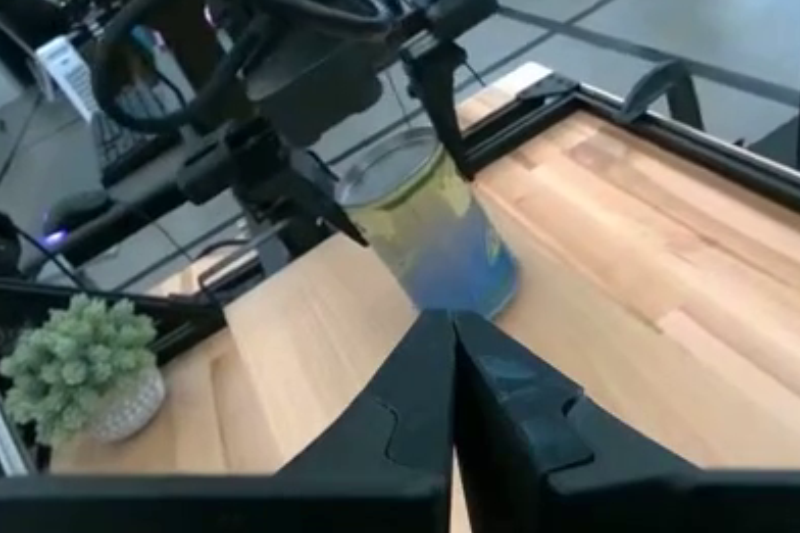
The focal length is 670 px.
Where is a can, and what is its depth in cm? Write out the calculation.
Location: (405, 195)
Opposite edges: (385, 262), (477, 202)
Apparent span = √((477 - 385)² + (262 - 202)²) = 110 px
Actual span ≈ 6.0 cm
Depth = focal length × actual span / apparent span = 670 × 6.0 / 110 = 36.5 cm
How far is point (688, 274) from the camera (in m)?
0.535
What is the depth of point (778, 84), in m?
2.067
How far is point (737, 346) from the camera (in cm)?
46.7
